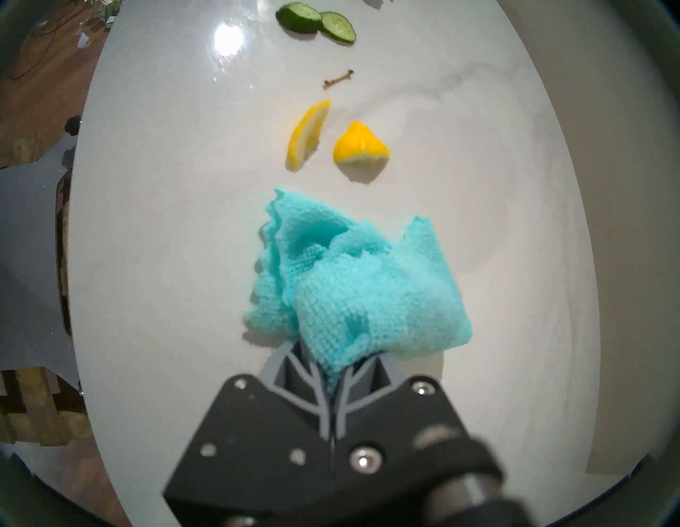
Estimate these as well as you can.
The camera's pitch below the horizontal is 57 deg.
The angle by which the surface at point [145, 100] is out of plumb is 90 deg.
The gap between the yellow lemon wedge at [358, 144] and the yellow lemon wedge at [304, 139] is 0.4 in.
